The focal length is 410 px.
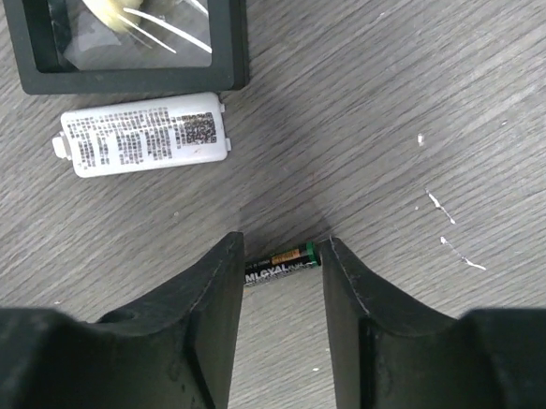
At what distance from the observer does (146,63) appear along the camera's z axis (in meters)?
0.131

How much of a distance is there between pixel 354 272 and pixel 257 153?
60 millimetres

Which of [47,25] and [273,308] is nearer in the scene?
[47,25]

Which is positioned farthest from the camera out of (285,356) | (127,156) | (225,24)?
(285,356)

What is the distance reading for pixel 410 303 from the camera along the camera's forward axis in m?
0.085

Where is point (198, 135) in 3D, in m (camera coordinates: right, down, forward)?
(-0.026, -0.025, 0.145)

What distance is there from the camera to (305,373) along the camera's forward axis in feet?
0.565

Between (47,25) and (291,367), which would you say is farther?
(291,367)

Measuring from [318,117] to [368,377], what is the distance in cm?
9.1

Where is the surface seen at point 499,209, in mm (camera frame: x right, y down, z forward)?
(79, 2, 136)

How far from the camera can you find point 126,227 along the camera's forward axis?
164 mm

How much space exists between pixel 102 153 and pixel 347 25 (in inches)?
3.76

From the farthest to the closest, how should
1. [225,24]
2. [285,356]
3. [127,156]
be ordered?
[285,356]
[127,156]
[225,24]

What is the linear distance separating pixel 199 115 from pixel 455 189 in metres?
0.092

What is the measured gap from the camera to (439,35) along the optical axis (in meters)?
0.122

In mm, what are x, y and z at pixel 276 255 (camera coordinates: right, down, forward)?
(2, 19, 155)

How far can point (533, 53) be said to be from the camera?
0.392ft

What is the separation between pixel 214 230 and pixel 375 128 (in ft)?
0.232

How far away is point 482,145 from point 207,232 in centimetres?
10.3

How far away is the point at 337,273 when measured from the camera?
108 mm

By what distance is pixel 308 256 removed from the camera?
0.150 metres

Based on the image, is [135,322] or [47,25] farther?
[47,25]

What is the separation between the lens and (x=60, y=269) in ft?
0.576
